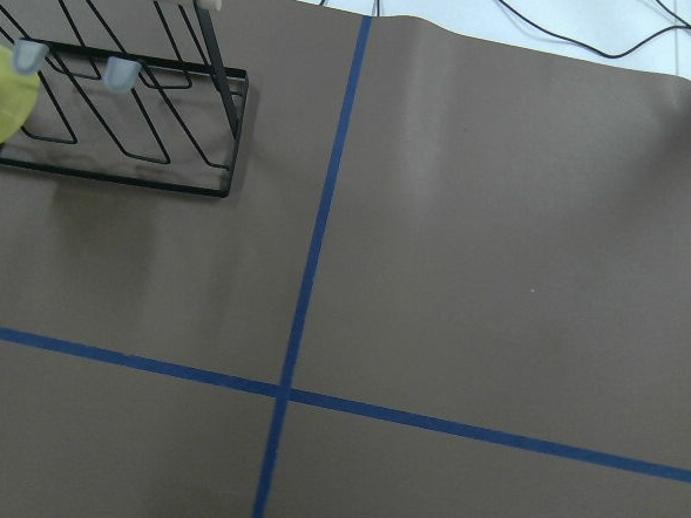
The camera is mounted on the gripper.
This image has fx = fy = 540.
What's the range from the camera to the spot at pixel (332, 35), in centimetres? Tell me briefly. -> Close to 56.8 cm.
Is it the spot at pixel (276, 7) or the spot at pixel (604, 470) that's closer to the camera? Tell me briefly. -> Closer: the spot at pixel (604, 470)
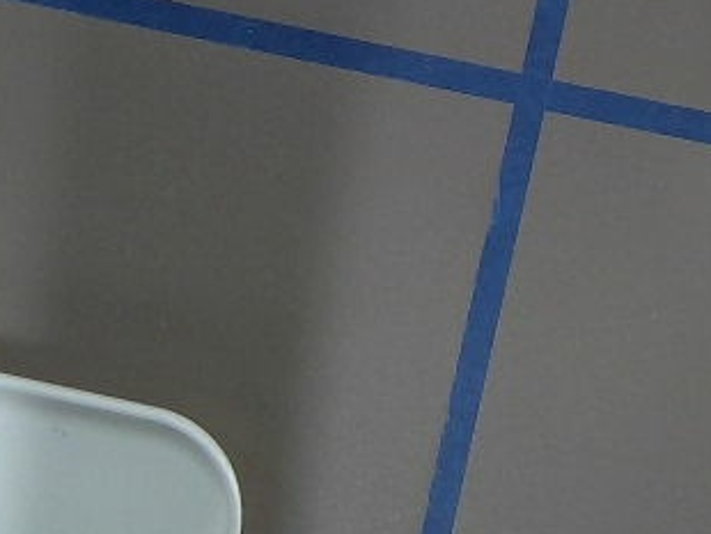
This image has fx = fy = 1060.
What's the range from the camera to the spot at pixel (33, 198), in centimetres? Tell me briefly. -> Close to 35.1 cm.
